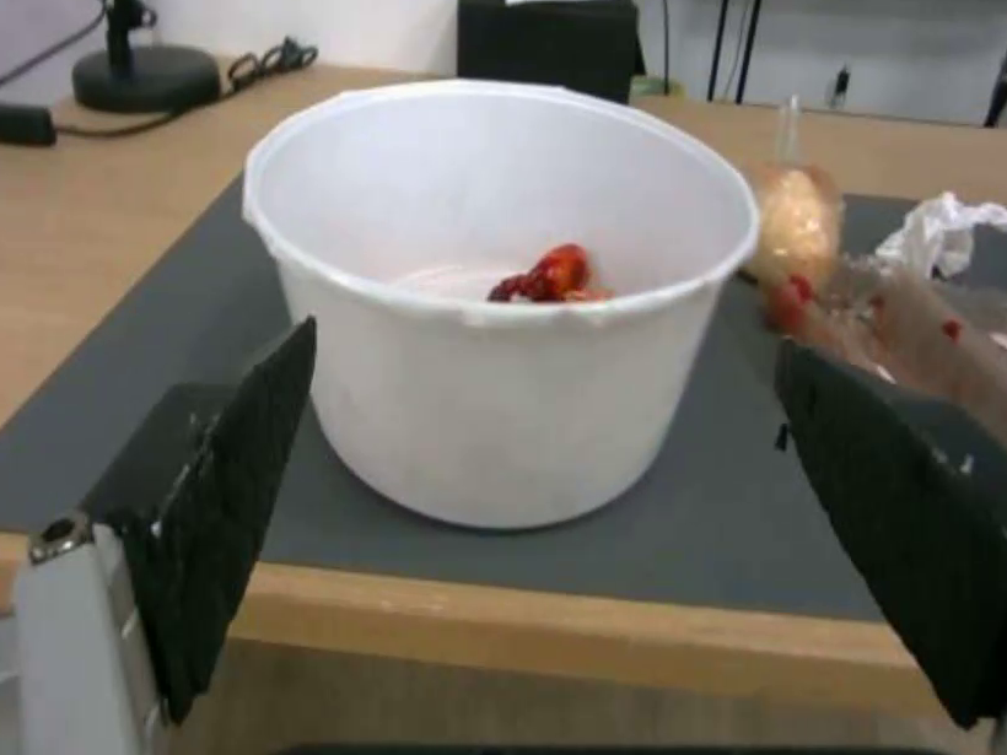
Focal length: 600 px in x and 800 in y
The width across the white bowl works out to 8.0 inches.
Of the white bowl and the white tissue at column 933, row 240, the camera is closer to the white bowl.
